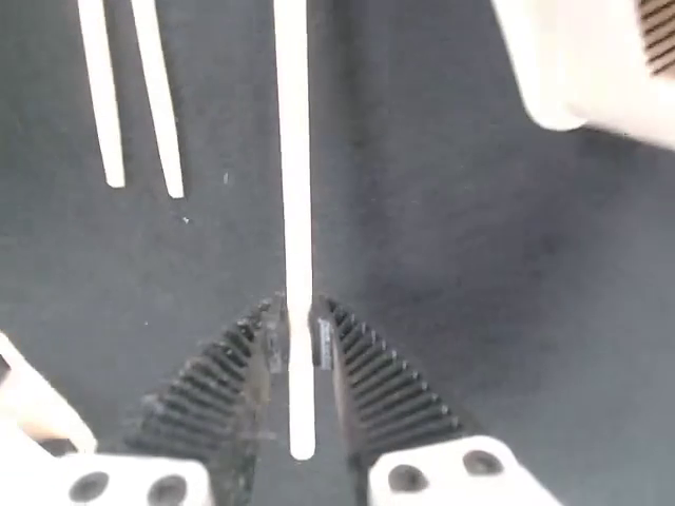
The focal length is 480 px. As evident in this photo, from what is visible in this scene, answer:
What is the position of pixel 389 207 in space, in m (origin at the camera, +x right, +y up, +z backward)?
(0.022, 0.015, -0.183)

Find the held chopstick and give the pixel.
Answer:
[292,158]

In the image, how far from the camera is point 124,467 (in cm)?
7.5

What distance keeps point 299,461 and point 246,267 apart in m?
0.103

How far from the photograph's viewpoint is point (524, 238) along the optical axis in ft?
0.640

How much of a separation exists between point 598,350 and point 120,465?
0.216 meters

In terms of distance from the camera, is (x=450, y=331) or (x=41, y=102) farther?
(x=450, y=331)

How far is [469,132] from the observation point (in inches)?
6.89

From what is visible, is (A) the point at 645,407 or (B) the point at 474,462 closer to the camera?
(B) the point at 474,462

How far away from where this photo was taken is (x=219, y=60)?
15.6 cm

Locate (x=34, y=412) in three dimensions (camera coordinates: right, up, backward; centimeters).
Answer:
(-12.3, -6.9, -19.9)

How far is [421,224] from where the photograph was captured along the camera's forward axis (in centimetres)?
18.7

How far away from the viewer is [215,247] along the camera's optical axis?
0.181 m

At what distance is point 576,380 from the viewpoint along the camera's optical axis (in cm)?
22.9

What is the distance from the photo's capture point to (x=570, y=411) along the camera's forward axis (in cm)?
23.6

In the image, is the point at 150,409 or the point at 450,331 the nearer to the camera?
the point at 150,409

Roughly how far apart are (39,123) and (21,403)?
0.116 meters

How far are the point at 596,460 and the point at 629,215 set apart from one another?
0.450 ft
